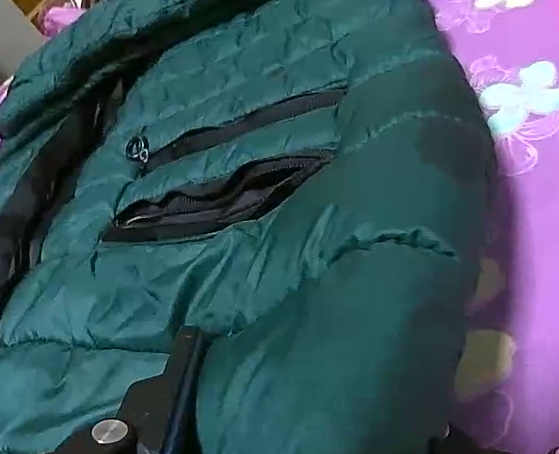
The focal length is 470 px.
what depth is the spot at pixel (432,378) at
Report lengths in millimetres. Approximately 83 mm.
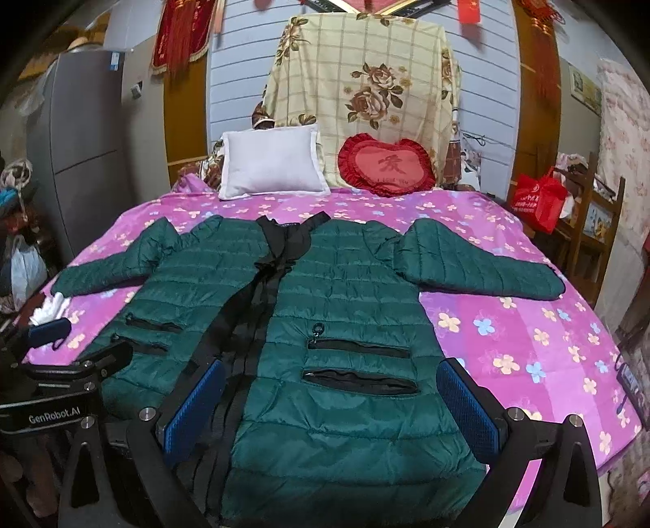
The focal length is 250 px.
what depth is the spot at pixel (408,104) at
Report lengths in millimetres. Approximately 891 mm.
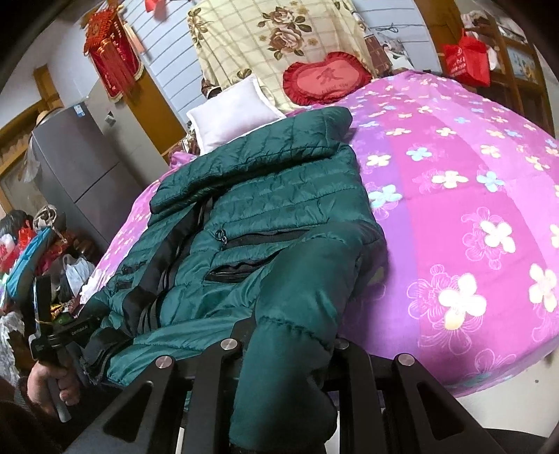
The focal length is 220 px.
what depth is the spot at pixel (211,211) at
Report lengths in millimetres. Approximately 297 mm.
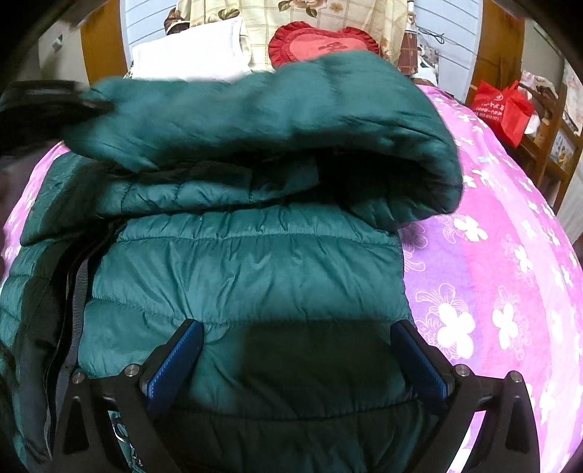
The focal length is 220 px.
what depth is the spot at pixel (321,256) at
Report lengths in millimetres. Approximately 123 mm.
